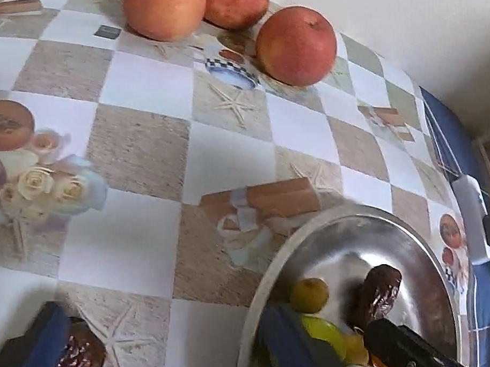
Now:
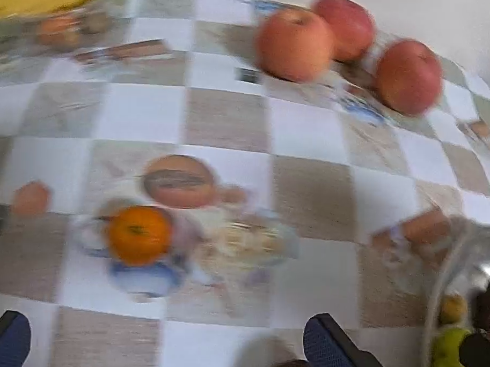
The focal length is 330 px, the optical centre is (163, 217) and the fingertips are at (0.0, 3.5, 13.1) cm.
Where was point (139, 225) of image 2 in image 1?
out of view
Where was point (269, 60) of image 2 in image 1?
[131, 16]
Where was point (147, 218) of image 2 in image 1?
out of view
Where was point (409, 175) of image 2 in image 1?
[270, 141]
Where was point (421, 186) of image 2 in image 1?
[285, 154]
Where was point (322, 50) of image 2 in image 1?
[183, 6]
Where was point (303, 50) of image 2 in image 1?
[162, 5]
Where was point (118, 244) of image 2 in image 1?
out of view
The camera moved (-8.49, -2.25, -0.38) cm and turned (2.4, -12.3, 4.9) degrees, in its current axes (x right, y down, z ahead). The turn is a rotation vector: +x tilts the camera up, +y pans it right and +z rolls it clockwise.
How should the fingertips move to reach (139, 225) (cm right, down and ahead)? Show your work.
In image 1: out of view, so can't triangulate
Depth: about 18.8 cm
Right of the camera = (x - centre x) * depth / focal length = (139 - 163) * 18.8 / 330 = -1.4 cm
Down from the camera = (y - centre y) * depth / focal length = (225 - 217) * 18.8 / 330 = 0.5 cm
Offset = (right, down, depth) - fingertips = (-1.4, 0.5, 18.8) - (0.0, 3.5, 13.1) = (-1.4, -3.0, 5.7) cm
Between the fingers? no
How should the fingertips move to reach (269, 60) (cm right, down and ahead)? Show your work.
In image 1: (131, 16)
Lens distortion: too large to triangulate
Depth: about 26.0 cm
Right of the camera: about 9.4 cm
Down from the camera: about -14.1 cm
Offset = (right, down, depth) - fingertips = (9.4, -14.1, 26.0) - (0.0, 3.5, 13.1) = (9.4, -17.6, 12.9) cm
Between the fingers? no
